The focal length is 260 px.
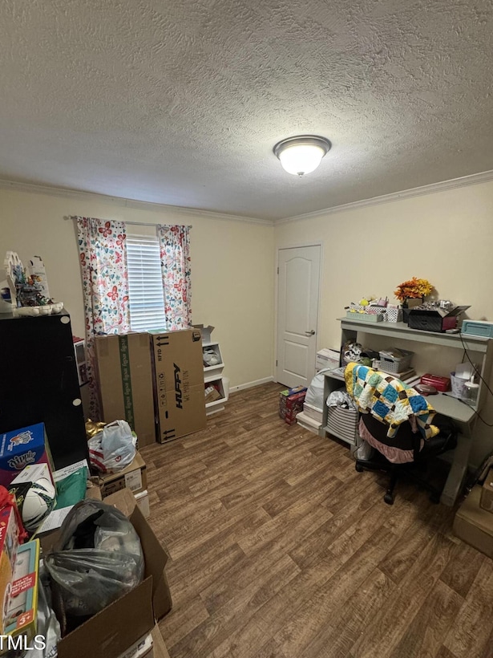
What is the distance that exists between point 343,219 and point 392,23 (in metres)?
2.37

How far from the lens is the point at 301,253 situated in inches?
144

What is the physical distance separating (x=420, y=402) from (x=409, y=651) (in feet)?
3.85

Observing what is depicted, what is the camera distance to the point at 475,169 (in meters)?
2.01

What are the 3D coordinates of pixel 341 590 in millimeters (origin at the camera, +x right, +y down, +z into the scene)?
(517, 1427, 1415)

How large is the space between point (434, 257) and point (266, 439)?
7.91ft

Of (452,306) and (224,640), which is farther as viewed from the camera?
(452,306)

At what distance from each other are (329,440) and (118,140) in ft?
10.0

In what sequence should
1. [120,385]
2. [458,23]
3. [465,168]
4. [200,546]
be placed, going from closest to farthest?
[458,23], [200,546], [465,168], [120,385]

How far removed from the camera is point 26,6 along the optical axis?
0.78 meters

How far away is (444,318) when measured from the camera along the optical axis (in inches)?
81.4

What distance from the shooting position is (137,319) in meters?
3.08

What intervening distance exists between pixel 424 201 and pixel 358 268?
2.75ft

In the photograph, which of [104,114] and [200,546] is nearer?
[104,114]

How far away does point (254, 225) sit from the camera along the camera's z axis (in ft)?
12.4

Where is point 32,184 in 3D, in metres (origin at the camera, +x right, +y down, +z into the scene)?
(-1.89, -1.27, 2.38)

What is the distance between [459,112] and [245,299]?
9.40 feet

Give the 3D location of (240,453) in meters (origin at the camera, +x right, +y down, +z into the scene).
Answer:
(-0.05, 1.23, 2.58)

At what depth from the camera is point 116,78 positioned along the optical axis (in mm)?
1080

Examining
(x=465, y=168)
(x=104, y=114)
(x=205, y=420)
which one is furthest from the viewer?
(x=205, y=420)

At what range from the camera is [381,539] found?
1.70m

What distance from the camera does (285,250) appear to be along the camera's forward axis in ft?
12.7

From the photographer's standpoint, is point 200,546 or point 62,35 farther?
point 200,546
